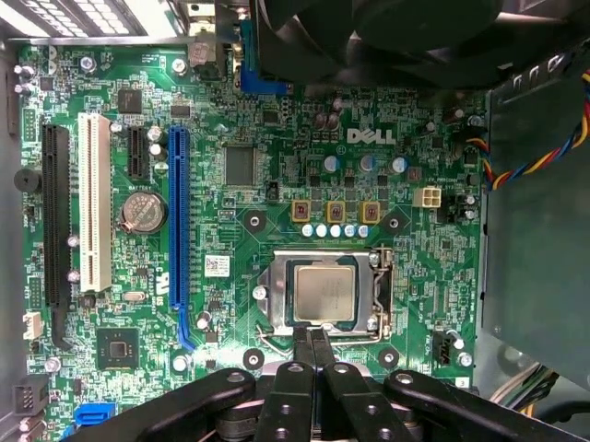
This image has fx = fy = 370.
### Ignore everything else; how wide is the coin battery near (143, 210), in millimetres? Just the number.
23

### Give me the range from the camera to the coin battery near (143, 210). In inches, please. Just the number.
7.3

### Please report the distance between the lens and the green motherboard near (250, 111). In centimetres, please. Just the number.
19.1

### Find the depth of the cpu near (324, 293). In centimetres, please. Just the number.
19.3

